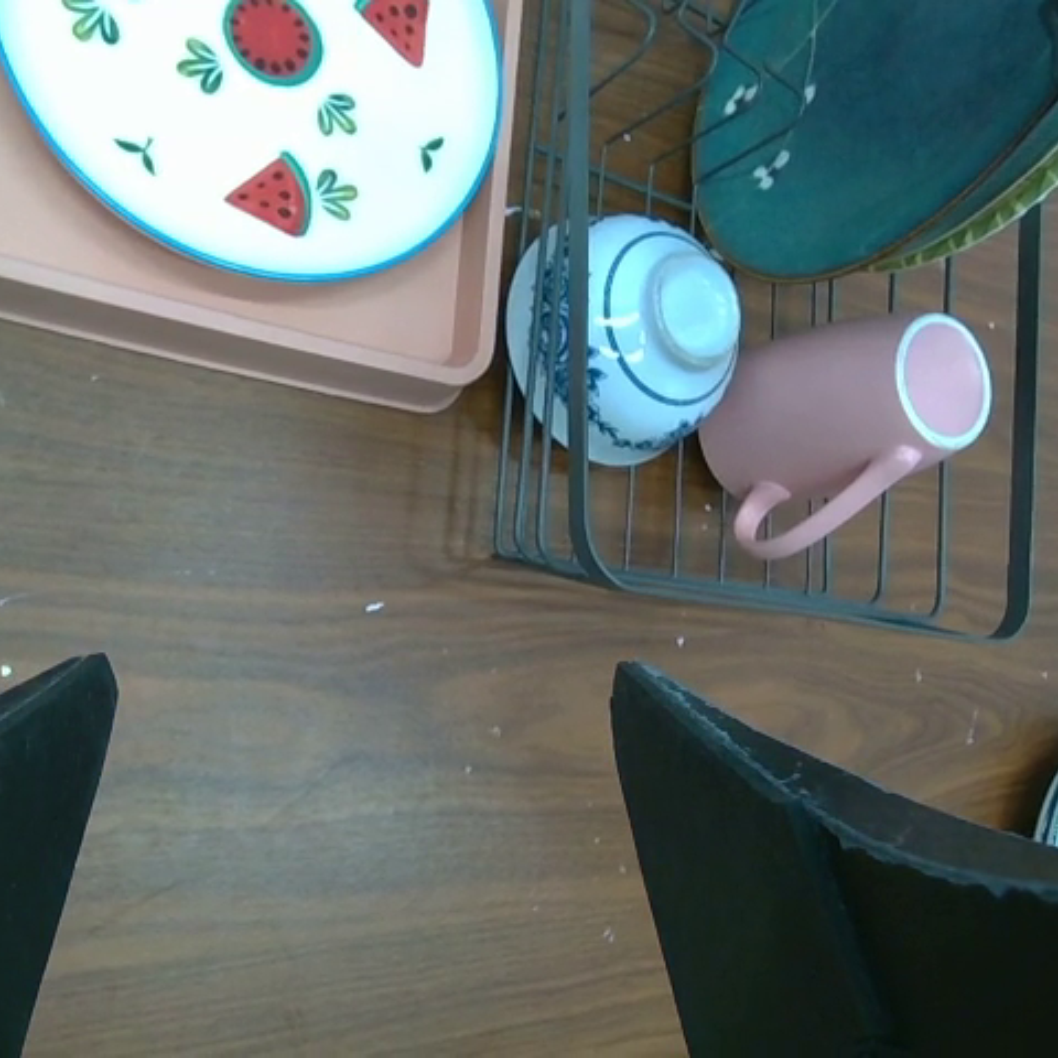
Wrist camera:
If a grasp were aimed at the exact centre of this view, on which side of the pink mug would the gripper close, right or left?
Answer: left
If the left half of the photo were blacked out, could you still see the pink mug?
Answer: yes
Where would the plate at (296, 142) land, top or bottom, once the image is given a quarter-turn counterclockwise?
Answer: bottom
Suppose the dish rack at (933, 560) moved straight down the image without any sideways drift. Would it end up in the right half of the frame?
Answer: yes
